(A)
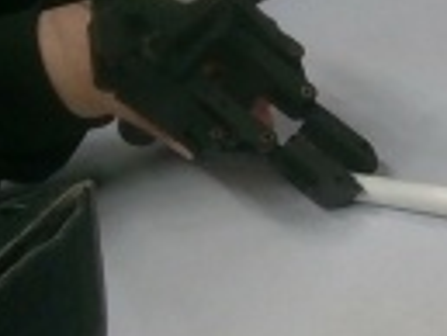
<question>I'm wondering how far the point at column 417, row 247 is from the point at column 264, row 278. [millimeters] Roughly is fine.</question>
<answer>~68 mm</answer>
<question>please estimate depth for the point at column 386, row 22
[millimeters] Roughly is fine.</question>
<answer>~472 mm</answer>
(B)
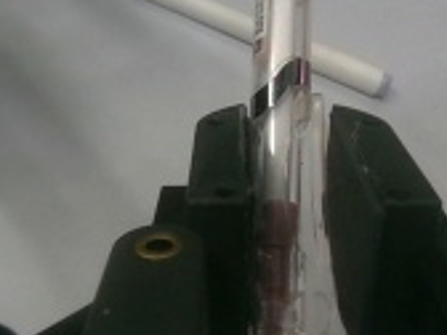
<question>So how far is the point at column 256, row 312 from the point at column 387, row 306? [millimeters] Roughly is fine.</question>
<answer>~18 mm</answer>
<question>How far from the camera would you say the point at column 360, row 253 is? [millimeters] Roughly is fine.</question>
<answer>~79 mm</answer>
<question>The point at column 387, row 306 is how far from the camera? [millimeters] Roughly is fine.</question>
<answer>~78 mm</answer>
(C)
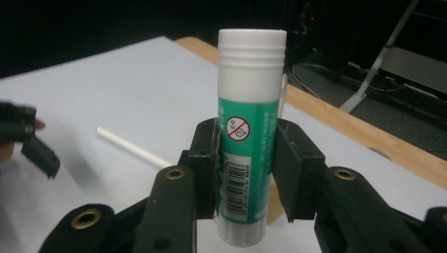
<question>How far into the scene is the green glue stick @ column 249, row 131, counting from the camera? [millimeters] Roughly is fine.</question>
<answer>~88 mm</answer>
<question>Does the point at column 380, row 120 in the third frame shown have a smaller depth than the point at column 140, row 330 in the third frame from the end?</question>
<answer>nope</answer>
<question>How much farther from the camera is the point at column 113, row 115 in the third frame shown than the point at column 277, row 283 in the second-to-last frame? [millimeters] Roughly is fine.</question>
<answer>278 mm</answer>
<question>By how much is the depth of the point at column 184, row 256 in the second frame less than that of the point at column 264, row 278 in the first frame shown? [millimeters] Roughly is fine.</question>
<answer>258 mm</answer>
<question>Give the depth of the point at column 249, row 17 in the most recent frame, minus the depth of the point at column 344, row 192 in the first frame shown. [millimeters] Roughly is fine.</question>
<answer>1179 mm</answer>
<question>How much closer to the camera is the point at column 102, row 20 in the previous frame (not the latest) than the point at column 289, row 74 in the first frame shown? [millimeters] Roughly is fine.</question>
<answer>50 mm</answer>
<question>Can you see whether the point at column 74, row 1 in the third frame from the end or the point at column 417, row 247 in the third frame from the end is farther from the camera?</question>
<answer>the point at column 74, row 1 in the third frame from the end</answer>
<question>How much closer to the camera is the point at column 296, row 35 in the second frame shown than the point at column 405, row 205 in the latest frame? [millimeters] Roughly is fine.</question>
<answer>196 mm</answer>
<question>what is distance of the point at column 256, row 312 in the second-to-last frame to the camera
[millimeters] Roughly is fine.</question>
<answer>~83 mm</answer>
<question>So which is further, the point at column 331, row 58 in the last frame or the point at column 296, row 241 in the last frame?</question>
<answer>the point at column 331, row 58 in the last frame</answer>
